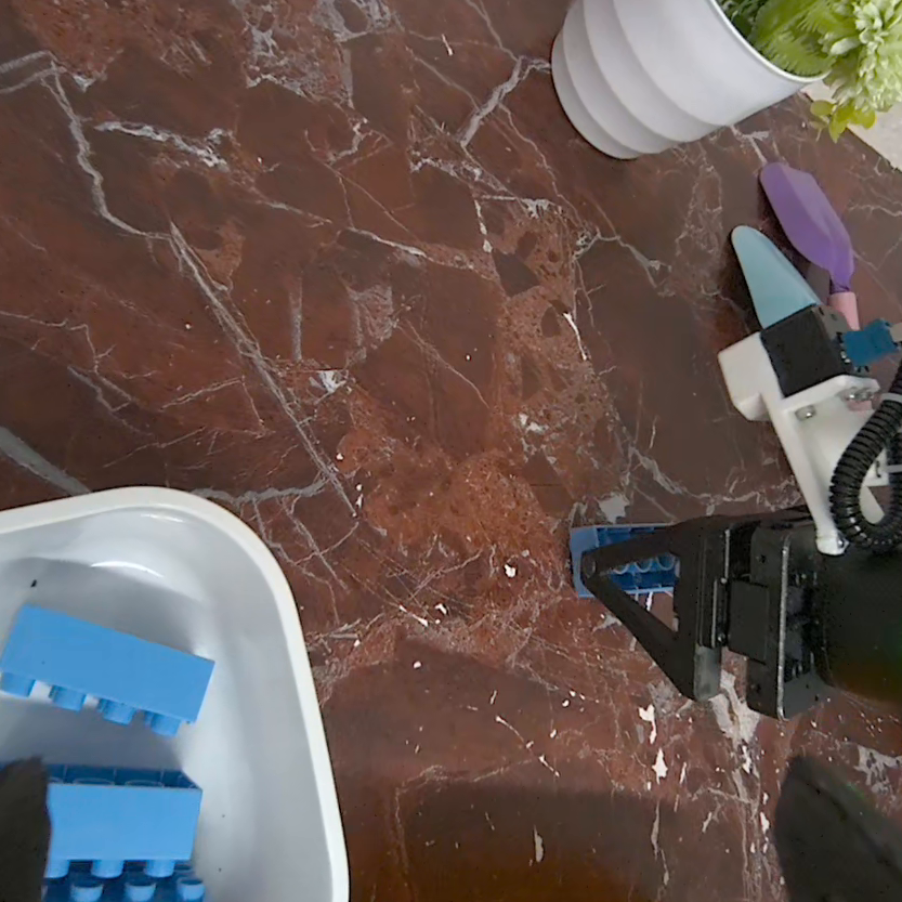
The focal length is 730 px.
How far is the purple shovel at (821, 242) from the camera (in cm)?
49.9
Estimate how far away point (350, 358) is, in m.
0.34
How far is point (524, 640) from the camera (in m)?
0.35
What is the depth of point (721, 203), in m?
0.50
